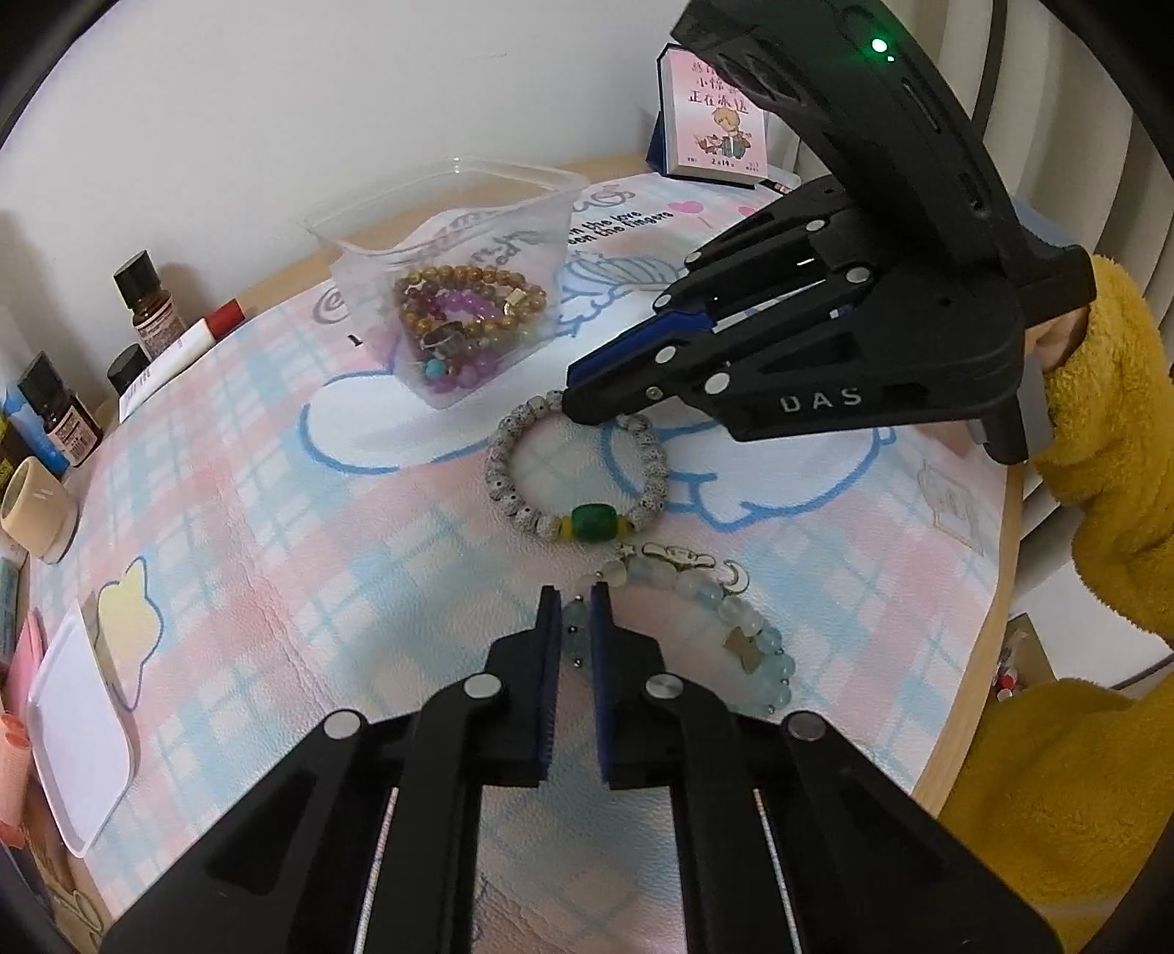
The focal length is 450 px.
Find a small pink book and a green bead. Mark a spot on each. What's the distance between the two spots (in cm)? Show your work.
Small pink book: at (715, 133), depth ≈ 32.5 cm
Green bead: at (593, 521), depth ≈ 13.8 cm
Difference in the image plane ≈ 38.4 cm
Depth difference = 32.5 - 13.8 = 18.7 cm
Total distance = √(difference in the image plane² + depth difference²) = √(38.4² + 18.7²) = 42.7 cm
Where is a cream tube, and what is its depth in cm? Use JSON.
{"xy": [210, 329], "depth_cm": 20.1}
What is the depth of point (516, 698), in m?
0.079
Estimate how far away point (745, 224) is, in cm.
14.7
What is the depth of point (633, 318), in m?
0.204
